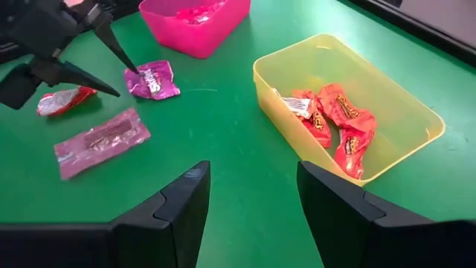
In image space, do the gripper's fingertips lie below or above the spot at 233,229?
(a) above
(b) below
a
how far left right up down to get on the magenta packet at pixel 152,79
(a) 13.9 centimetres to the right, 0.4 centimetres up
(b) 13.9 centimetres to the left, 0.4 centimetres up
b
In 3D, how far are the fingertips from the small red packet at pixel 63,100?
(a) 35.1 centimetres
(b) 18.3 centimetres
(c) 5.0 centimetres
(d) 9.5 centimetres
a
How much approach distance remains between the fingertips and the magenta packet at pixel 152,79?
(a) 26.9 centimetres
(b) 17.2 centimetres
a
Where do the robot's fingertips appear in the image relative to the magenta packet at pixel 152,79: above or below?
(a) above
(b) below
b
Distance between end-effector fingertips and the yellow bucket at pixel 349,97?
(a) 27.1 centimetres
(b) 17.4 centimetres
a
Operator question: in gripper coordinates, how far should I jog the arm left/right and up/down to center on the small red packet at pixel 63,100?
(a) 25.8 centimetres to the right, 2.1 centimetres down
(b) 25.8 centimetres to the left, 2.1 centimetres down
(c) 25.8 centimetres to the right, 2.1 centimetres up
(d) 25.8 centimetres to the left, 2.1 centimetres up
b
